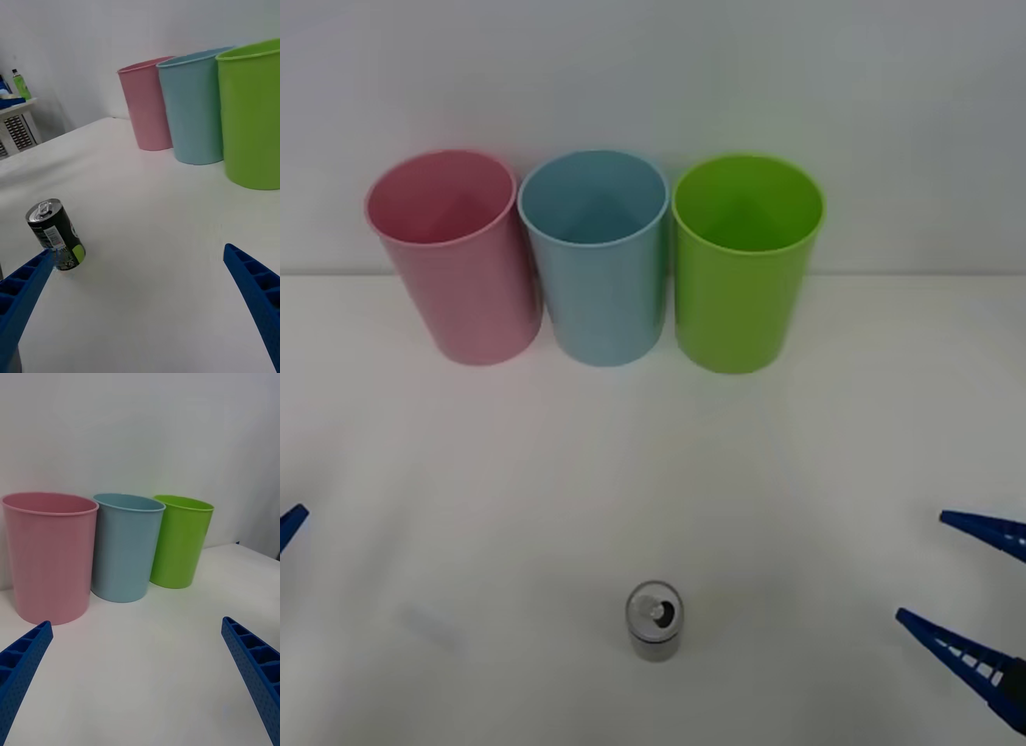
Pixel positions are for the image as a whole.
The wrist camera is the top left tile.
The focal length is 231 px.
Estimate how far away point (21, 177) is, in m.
0.73
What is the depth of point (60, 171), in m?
0.70
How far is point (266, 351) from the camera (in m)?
0.21
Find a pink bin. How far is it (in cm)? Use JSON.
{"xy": [147, 105], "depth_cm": 59.3}
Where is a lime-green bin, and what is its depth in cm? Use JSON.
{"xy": [253, 117], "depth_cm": 35.1}
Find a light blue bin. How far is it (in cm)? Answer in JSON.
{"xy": [193, 105], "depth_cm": 46.7}
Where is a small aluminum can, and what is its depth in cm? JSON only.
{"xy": [57, 234], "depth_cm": 31.9}
